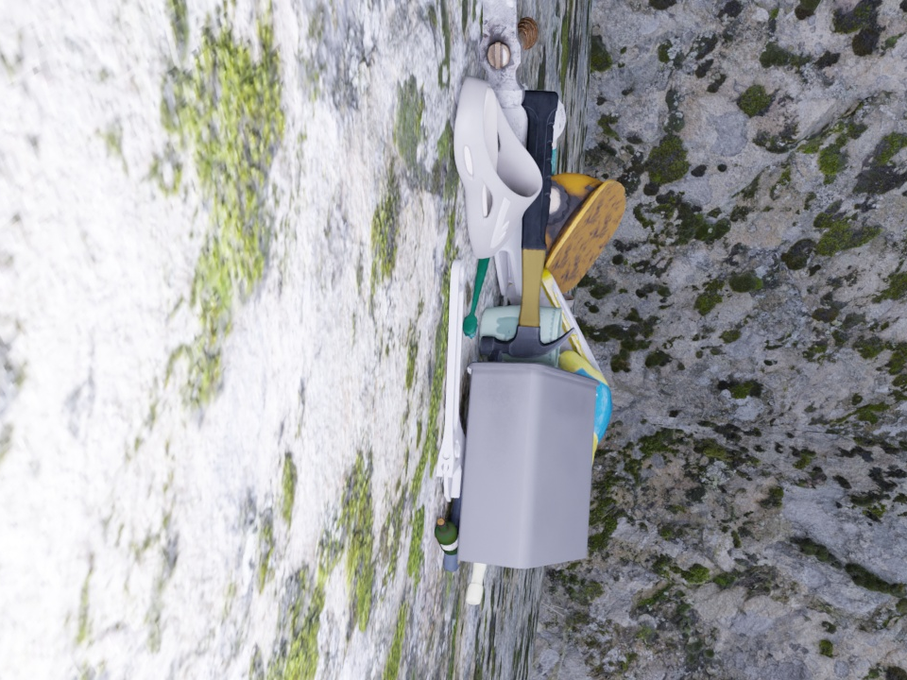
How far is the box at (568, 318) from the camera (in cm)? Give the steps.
Opposite edges: (544, 272), (595, 371)
Real size ≈ 17.1 cm
Size in pixels = sqrt((595 - 544)^2 + (371 - 272)^2) = 111 px
Focal length ≈ 870 px
Distance from the camera = focal length * real size / size in pixels = 870 * 17.1 / 111 = 134.0 cm
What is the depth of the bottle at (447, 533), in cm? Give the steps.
Opposite edges: (446, 519), (446, 554)
Real size ≈ 3.8 cm
Size in pixels = 554 - 519 = 35 px
Distance from the camera = focal length * real size / size in pixels = 870 * 3.8 / 35 = 94.5 cm
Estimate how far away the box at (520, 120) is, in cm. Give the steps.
Opposite edges: (502, 110), (565, 110)
Real size ≈ 8.5 cm
Size in pixels = 565 - 502 = 63 px
Distance from the camera = focal length * real size / size in pixels = 870 * 8.5 / 63 = 117.4 cm
